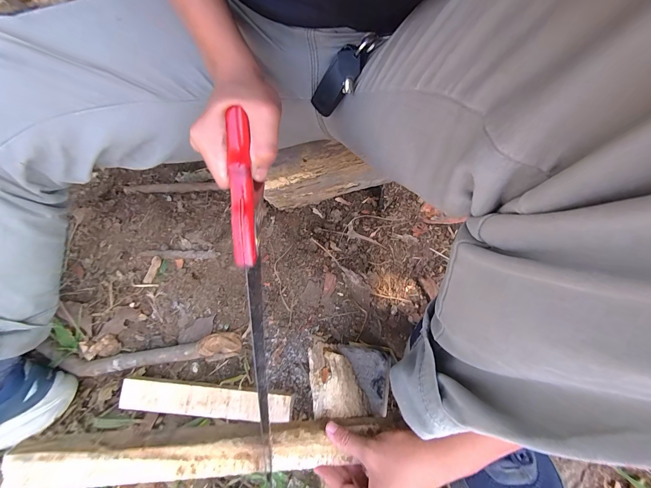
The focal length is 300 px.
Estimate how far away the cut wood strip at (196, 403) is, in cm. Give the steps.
Opposite edges: (120, 393), (291, 408)
True size ≈ 28.0 cm
Apparent size = sqrt((291 - 120)^2 + (408 - 393)^2) = 172 px
Distance = focal length * true size / apparent size = 300 * 28.0 / 172 = 48.8 cm
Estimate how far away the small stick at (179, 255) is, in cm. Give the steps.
Opposite edges: (138, 254), (220, 254)
True size ≈ 16.5 cm
Apparent size = 220 - 138 = 82 px
Distance = focal length * true size / apparent size = 300 * 16.5 / 82 = 60.4 cm
